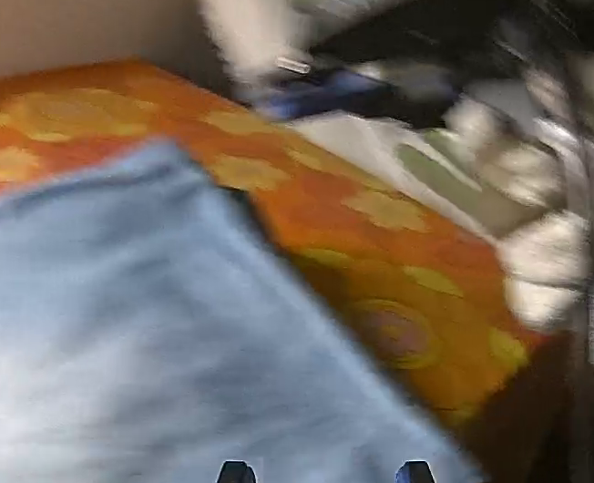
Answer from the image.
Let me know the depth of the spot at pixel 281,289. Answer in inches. About 9.5in.
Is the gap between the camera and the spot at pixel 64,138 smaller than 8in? no
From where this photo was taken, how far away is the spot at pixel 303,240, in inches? Close to 14.5in.
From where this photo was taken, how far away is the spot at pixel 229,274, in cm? Around 24.3cm.
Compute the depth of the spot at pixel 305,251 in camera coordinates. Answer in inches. I'd estimate 14.0in.
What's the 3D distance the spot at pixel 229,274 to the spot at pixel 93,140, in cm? Roughly 26.9cm in a straight line.
